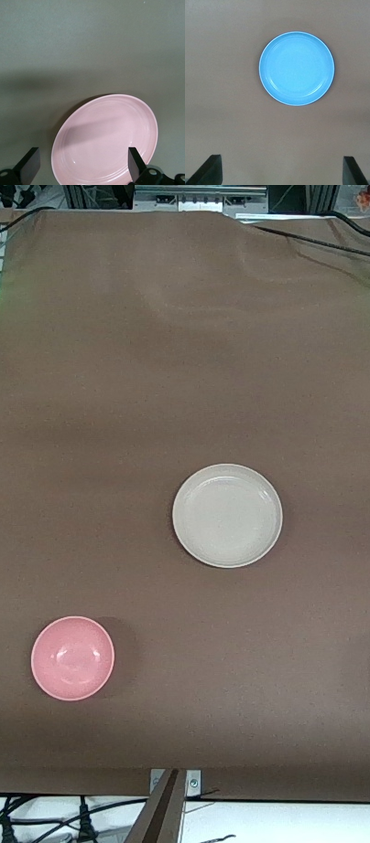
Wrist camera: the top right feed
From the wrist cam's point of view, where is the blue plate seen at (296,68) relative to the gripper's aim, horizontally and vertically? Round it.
right 1 centimetre, then up 6 centimetres

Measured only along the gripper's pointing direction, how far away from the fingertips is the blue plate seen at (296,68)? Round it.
41 centimetres

